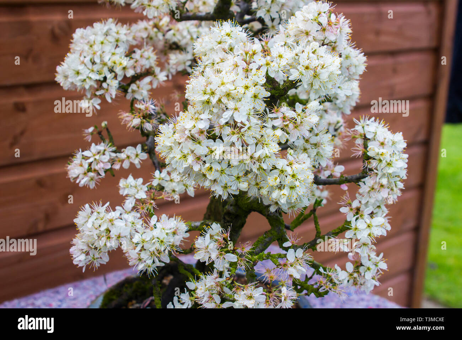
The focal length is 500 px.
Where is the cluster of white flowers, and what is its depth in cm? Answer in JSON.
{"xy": [249, 121], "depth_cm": 36.0}
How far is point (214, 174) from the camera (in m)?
0.36
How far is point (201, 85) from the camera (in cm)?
36.4
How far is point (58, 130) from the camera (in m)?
0.53
